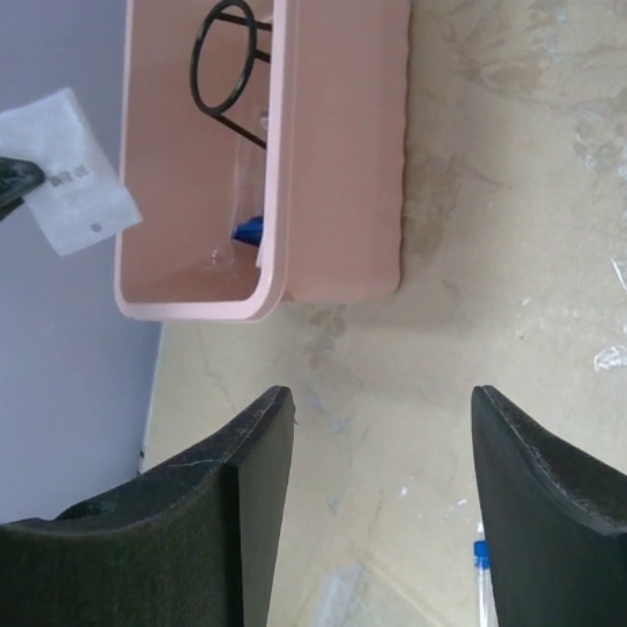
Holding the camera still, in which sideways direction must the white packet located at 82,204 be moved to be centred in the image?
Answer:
right
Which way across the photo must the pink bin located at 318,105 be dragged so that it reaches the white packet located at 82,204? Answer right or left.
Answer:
left
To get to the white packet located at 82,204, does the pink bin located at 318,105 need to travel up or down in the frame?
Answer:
down
